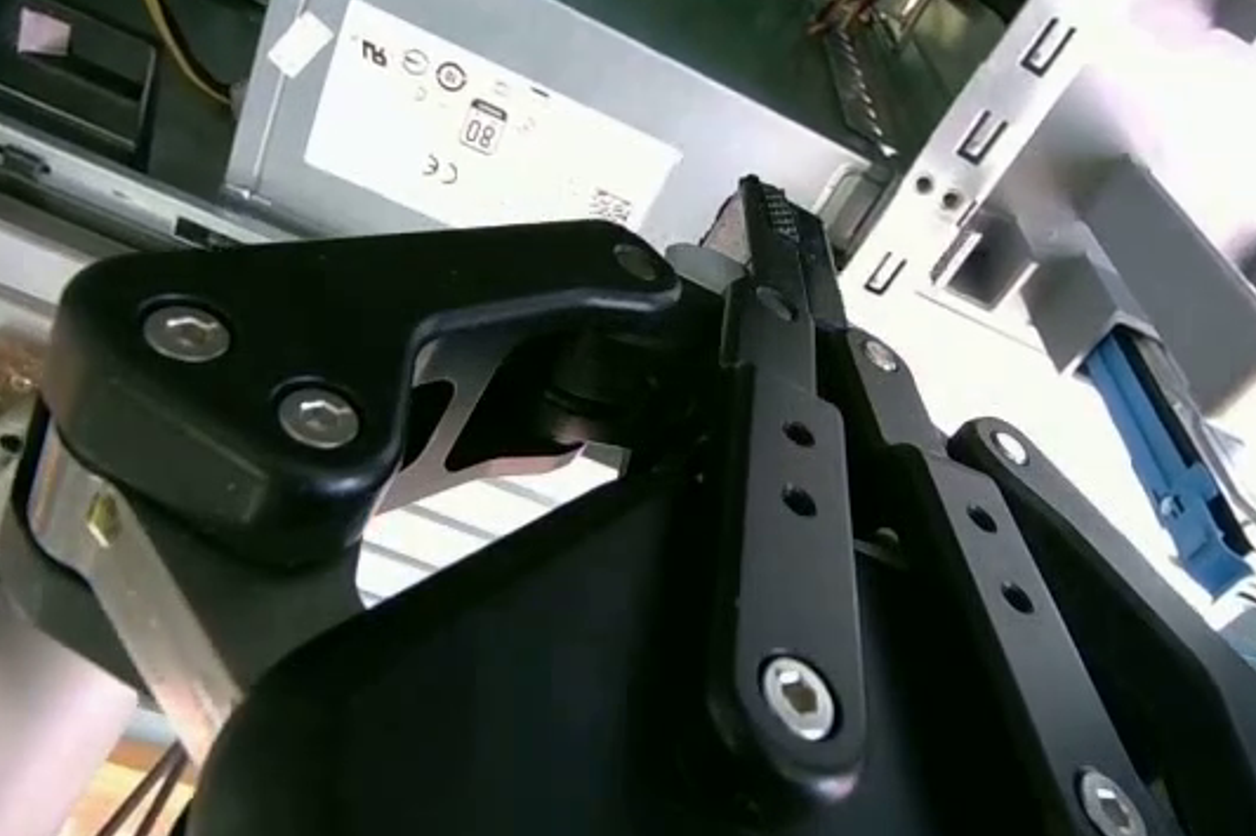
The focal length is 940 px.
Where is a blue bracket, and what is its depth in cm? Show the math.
Position in the image: (1181, 486)
Endpoints: (1138, 479), (1195, 450)
Size in pixels = sqrt((1195 - 1138)**2 + (479 - 450)**2) = 64 px
Actual size ~ 2.1 cm
Depth = focal length * actual size / size in pixels = 940 * 2.1 / 64 = 30.8 cm
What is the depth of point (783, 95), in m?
0.220
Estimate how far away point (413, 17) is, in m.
0.199
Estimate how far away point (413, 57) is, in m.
0.204
